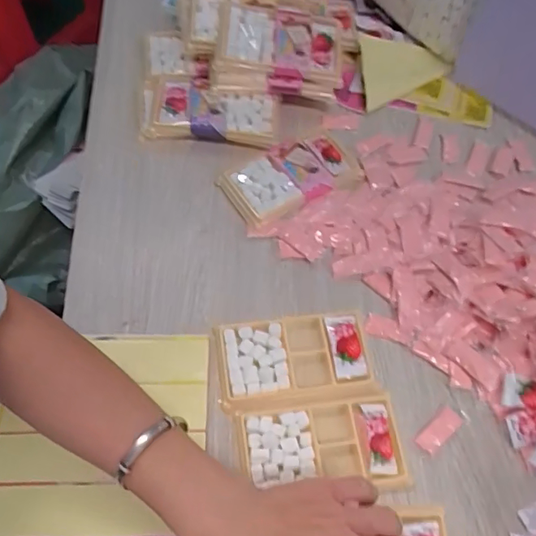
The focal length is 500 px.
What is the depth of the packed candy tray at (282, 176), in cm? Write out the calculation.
Endpoints: (235, 209), (349, 154)
Physical span ~ 12.9 cm
Span in the image = sqrt((349 - 235)**2 + (209 - 154)**2) = 127 px
Distance from the camera = focal length * physical span / span in the image = 500 * 12.9 / 127 = 50.8 cm
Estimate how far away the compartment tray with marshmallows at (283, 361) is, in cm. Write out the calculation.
Endpoints: (219, 372), (367, 353)
Physical span ~ 12.9 cm
Span in the image = sqrt((367 - 219)**2 + (372 - 353)**2) = 149 px
Distance from the camera = focal length * physical span / span in the image = 500 * 12.9 / 149 = 43.3 cm
